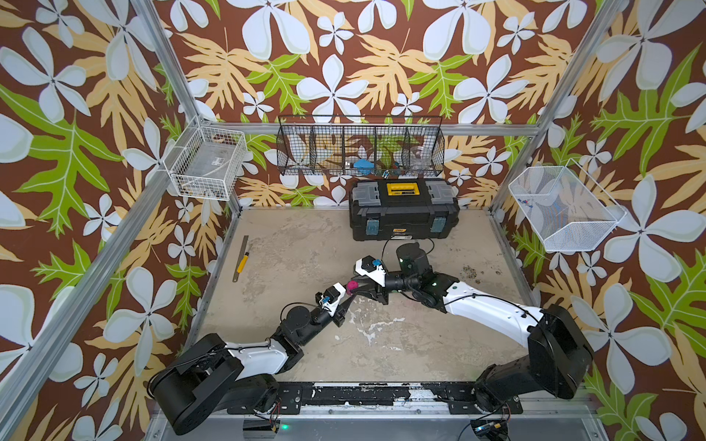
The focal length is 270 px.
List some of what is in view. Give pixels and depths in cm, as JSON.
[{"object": "black base mounting rail", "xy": [460, 398], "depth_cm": 75.7}, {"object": "black wire basket", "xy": [345, 146], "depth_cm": 98.6}, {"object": "yellow handled metal file", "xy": [244, 256], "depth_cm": 105.5}, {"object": "black toolbox", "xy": [380, 209], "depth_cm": 98.6}, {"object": "blue object in basket", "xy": [365, 167], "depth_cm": 95.9}]
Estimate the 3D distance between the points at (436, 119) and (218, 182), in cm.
73.8
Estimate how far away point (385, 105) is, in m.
0.904
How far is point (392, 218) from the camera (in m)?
1.005
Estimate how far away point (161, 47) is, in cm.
74.7
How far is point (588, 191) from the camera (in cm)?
75.6
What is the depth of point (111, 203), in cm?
60.5
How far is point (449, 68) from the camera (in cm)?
81.4
